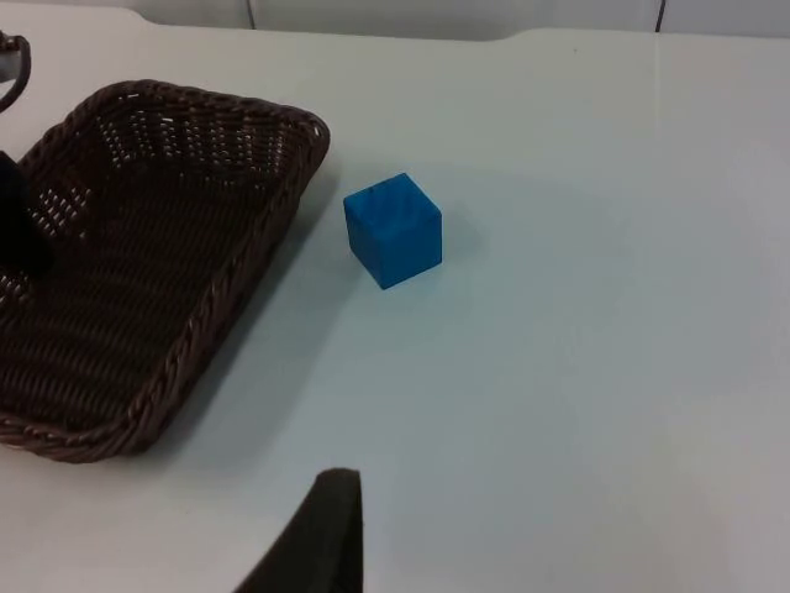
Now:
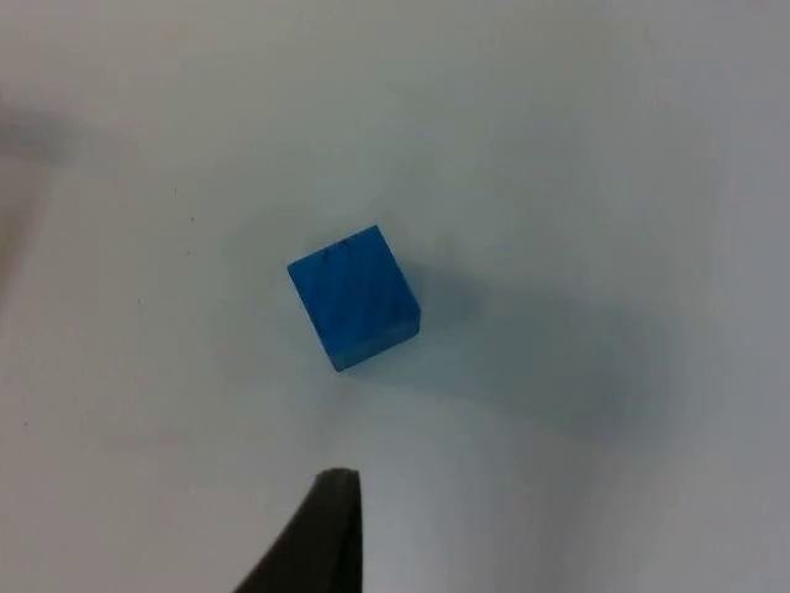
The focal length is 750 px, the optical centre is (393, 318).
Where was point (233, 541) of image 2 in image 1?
[308, 396]
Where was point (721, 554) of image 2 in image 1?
[696, 377]
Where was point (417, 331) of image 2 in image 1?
[439, 258]
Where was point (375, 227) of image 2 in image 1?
[405, 174]
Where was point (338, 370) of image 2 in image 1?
[382, 287]
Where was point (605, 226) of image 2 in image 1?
[569, 199]
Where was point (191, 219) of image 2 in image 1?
hidden
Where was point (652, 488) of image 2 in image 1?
[633, 341]
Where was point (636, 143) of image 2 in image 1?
[583, 155]
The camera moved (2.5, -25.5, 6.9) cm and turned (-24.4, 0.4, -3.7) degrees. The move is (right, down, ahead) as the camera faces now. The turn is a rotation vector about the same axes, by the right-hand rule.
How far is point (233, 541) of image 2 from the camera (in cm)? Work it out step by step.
Match in image 1: (308, 396)
Lens distortion: small
With the camera's turn undone = (308, 396) rotated by (24.4, -0.4, 3.7) degrees = (304, 61)
Disparity in y = 61 - 541 = -480 px
Pixels from centre = 61 - 318 = -257 px
Depth = (focal length · move down - pixels from centre · move ahead) / disparity = (750 · (-25.5) - (-257) · 6.9) / (-480) = (-19125 - (-1773.3)) / (-480) = -17351.7 / (-480) = 36.1 cm
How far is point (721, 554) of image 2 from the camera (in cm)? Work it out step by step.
Match in image 1: (696, 377)
Lens distortion: small
With the camera's turn undone = (696, 377) rotated by (24.4, -0.4, 3.7) degrees = (712, 68)
Disparity in y = 68 - 554 = -486 px
Pixels from centre = 68 - 318 = -250 px
Depth = (focal length · move down - pixels from centre · move ahead) / disparity = (750 · (-25.5) - (-250) · 6.9) / (-486) = (-19125 - (-1725)) / (-486) = -17400 / (-486) = 35.8 cm
